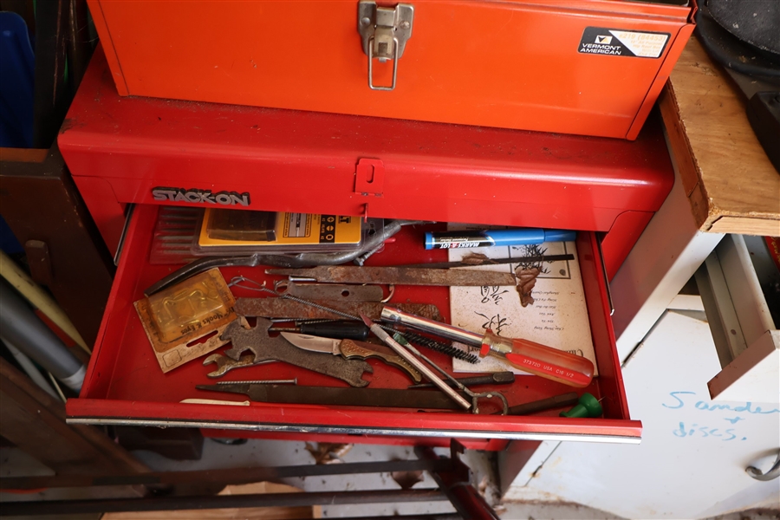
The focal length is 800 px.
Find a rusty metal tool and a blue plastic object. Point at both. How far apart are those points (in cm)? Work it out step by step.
Rusty metal tool: at (279, 259), depth ≈ 74.9 cm
Blue plastic object: at (497, 237), depth ≈ 76.2 cm
Difference in the image plane ≈ 20.7 cm
Depth difference = 76.2 − 74.9 = 1.3 cm
Straight-line distance = √(difference in the image plane² + depth difference²) = √(20.7² + 1.3²) = 20.7 cm
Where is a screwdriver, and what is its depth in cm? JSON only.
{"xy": [508, 350], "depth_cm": 68.6}
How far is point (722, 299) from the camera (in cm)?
65.9
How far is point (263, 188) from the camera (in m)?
0.687
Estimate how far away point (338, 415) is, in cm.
63.6
